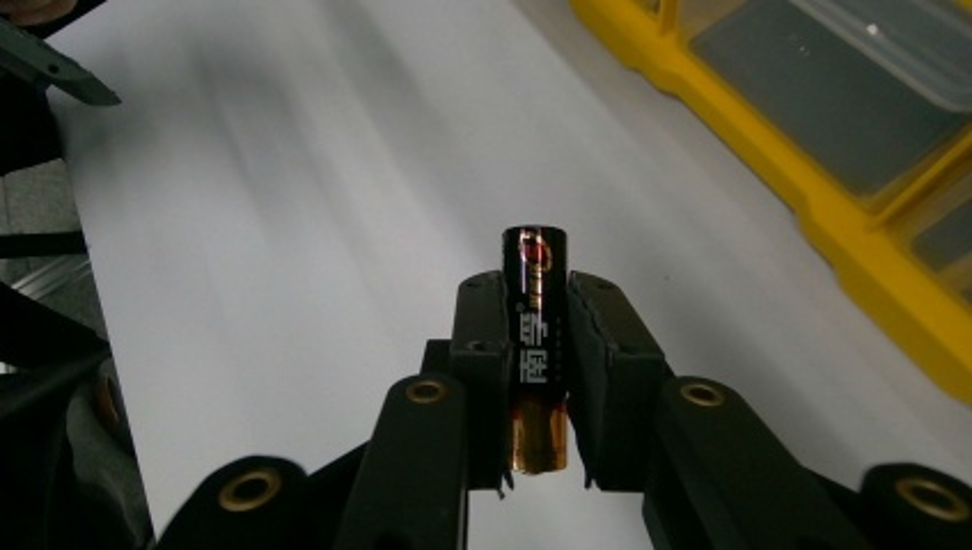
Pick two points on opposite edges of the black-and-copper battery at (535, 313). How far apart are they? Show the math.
Actual size ≈ 4.9 cm
Edge pixels: (533, 227), (539, 472)
Apparent size = √((539 − 533)² + (472 − 227)²) = 245 px
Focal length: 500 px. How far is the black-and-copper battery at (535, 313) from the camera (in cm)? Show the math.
Depth = focal length × actual size / apparent size = 500 × 4.9 / 245 = 10.0 cm
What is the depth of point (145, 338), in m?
0.265
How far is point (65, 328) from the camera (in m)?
0.450
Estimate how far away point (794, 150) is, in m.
0.191
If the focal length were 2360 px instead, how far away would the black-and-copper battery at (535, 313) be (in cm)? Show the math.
Depth = focal length × actual size / apparent size = 2360 × 4.9 / 245 = 47.2 cm
